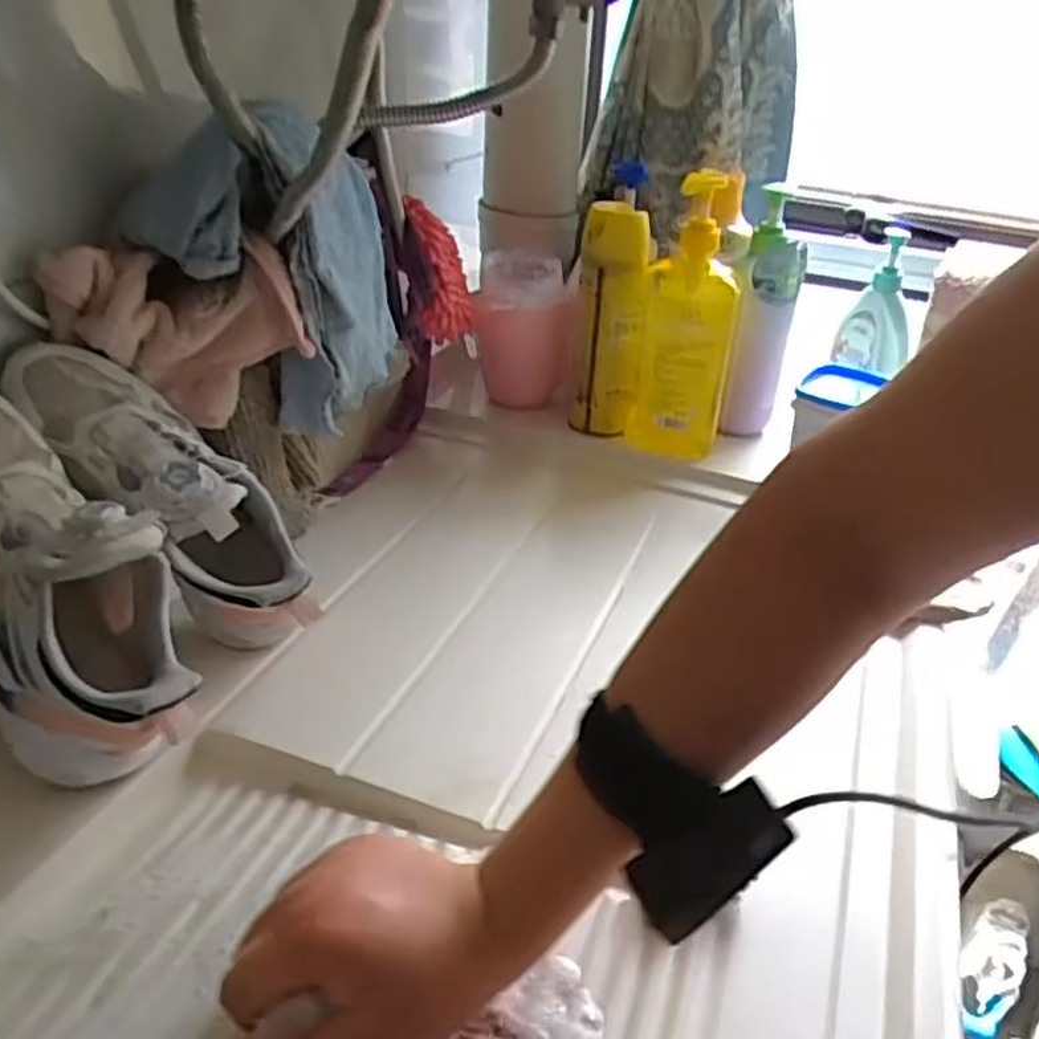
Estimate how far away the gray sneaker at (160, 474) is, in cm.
55.5
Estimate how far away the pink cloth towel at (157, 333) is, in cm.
58.6
